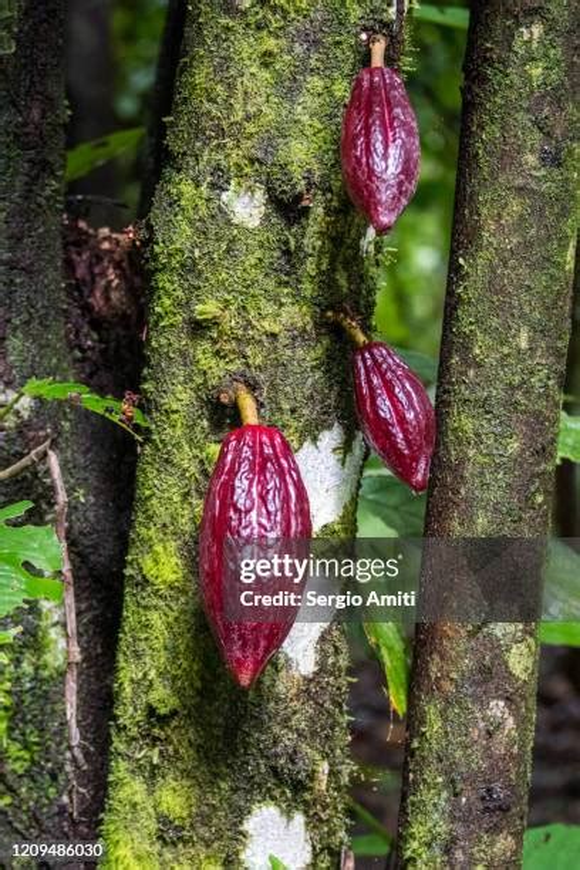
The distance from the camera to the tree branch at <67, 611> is 113.1 cm.
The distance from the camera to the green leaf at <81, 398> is 111.0 cm.
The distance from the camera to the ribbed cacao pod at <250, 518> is 103.7 cm.
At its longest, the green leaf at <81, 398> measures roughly 9.0 cm.
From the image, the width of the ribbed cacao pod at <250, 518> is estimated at 7.1 cm.
